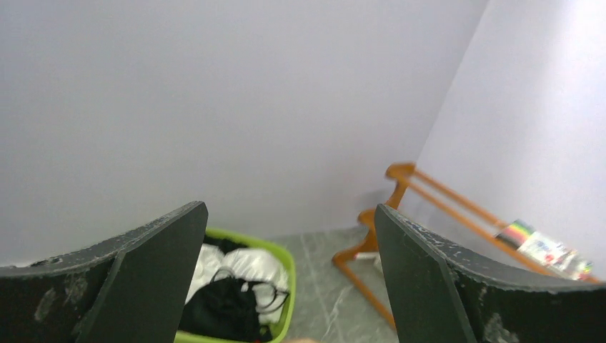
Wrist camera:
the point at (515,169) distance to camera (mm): 775
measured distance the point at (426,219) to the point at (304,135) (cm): 47.4
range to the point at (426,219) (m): 0.945
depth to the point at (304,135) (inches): 30.9
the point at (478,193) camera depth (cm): 85.6
